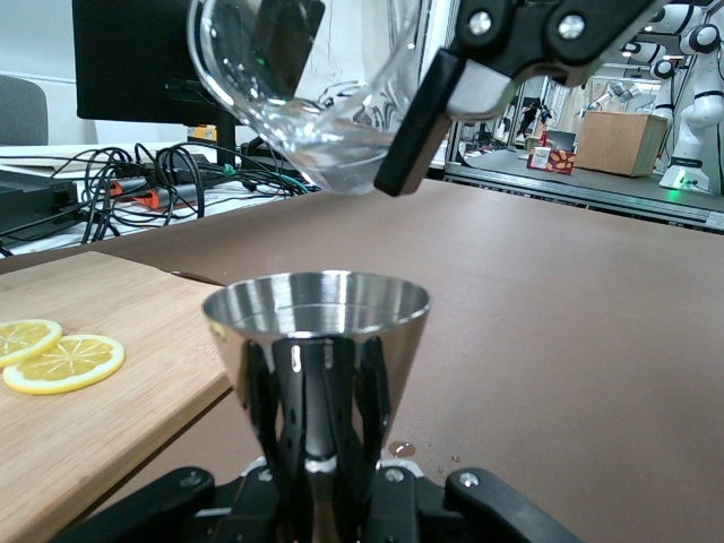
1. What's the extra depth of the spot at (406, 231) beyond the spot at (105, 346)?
44.4 centimeters.
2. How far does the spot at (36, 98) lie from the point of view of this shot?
170.0 centimeters.
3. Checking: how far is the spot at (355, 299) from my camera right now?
13.2 centimeters.
